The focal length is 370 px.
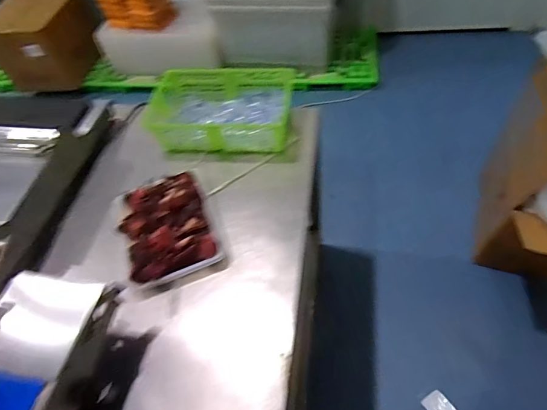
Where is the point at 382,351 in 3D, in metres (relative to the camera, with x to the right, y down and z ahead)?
(0.371, 0.498, 1.228)

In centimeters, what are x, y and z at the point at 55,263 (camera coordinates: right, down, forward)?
(-47.2, 12.7, 81.7)

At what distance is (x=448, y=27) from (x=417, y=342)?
5.973 feet

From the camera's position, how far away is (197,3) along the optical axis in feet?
6.46

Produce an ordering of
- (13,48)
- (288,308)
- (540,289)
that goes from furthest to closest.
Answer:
1. (13,48)
2. (540,289)
3. (288,308)

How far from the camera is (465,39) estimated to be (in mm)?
2214

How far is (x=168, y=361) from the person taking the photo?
0.64 metres

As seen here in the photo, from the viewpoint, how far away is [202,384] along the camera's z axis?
2.049 feet

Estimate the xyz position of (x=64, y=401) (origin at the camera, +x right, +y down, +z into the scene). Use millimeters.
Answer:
(-298, 281, 535)

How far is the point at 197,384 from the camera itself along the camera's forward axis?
62.5cm

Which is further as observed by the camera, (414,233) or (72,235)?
(414,233)

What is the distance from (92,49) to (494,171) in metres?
2.06

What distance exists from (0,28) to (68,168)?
155.4cm

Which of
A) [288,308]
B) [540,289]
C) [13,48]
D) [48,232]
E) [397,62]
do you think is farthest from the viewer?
[397,62]

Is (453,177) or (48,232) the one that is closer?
(48,232)

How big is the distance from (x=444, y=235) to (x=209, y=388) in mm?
985

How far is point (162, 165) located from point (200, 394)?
539 mm

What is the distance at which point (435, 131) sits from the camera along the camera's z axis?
4.183ft

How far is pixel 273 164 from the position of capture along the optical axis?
0.88 meters

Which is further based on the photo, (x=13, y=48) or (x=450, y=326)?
(x=13, y=48)

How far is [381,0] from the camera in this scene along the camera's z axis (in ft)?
6.65

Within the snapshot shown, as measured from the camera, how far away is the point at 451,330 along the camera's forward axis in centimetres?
121.2

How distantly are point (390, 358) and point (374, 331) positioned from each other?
0.10 metres
